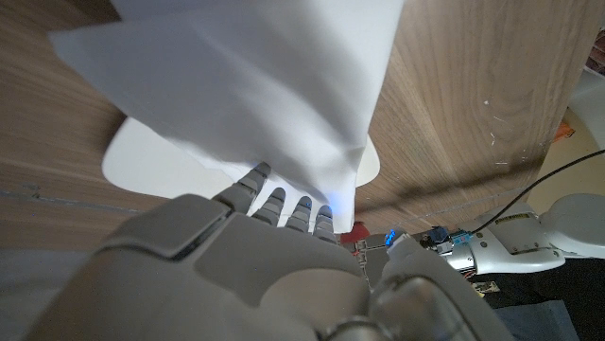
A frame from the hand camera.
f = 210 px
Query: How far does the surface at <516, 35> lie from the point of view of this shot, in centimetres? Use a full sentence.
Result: Relative to the camera, the surface at <516, 35> sits at a depth of 14.4 centimetres.
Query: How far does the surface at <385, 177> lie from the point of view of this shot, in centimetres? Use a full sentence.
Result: Relative to the camera, the surface at <385, 177> sits at a depth of 30.9 centimetres.
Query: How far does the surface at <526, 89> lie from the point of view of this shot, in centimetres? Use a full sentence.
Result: Relative to the camera, the surface at <526, 89> sits at a depth of 19.0 centimetres.
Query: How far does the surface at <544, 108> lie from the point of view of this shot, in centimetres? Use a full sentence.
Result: Relative to the camera, the surface at <544, 108> sits at a depth of 21.9 centimetres.
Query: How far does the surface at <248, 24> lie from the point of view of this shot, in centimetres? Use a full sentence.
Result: Relative to the camera, the surface at <248, 24> sits at a depth of 10.7 centimetres.
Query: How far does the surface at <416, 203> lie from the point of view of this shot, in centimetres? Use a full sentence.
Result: Relative to the camera, the surface at <416, 203> sits at a depth of 44.0 centimetres.
